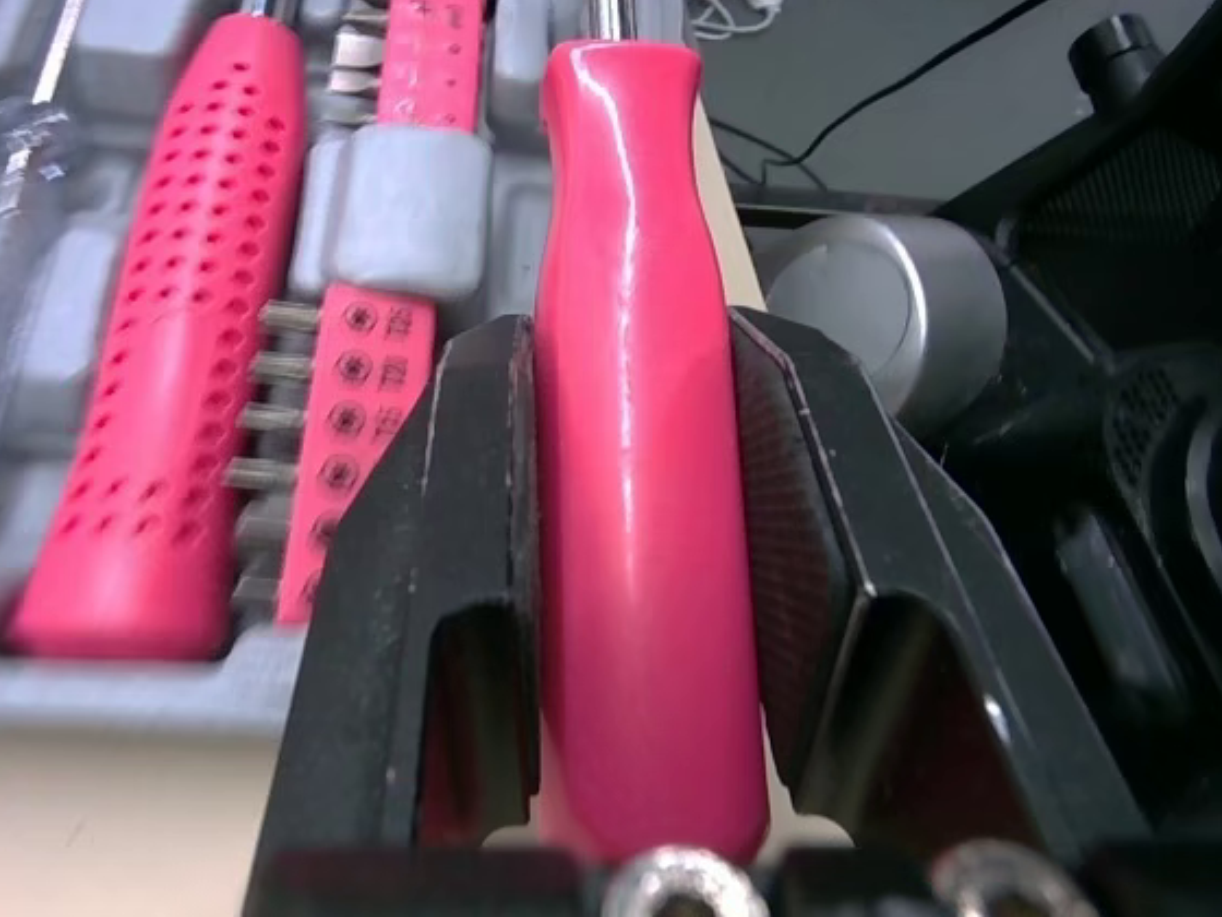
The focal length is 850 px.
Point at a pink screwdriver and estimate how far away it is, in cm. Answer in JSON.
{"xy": [653, 721], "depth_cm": 7.0}
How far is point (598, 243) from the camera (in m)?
0.09
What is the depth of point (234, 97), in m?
0.13
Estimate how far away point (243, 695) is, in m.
0.10
